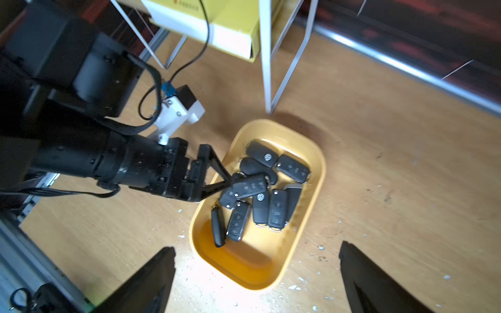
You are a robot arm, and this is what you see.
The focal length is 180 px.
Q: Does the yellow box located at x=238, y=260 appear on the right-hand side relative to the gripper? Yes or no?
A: no
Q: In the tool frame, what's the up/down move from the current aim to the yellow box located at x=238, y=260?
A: 8.5in down
